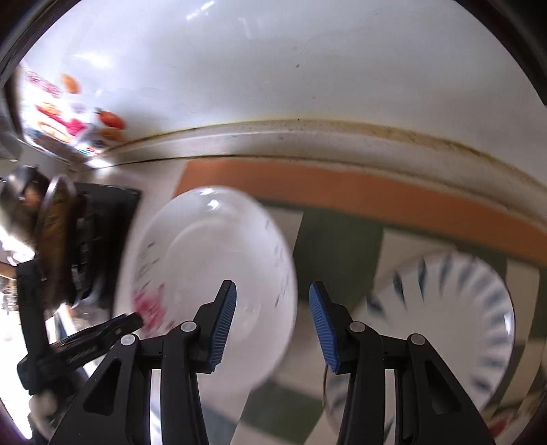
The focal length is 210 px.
The point at 144,186 — depth?
0.293 m.
Say how far the point at 410,182 is from the point at 240,154.
0.183 m.
Tell me how far into the scene the point at 410,182 sits, measured from the camera.
0.160 m.
What's the distance to the point at 411,110 from the camera position?
0.108 m.
Which of the point at 162,151 and the point at 447,242 is at the greater distance from the camera?
The point at 162,151.
Depth reading at the point at 240,154?
0.230 m.
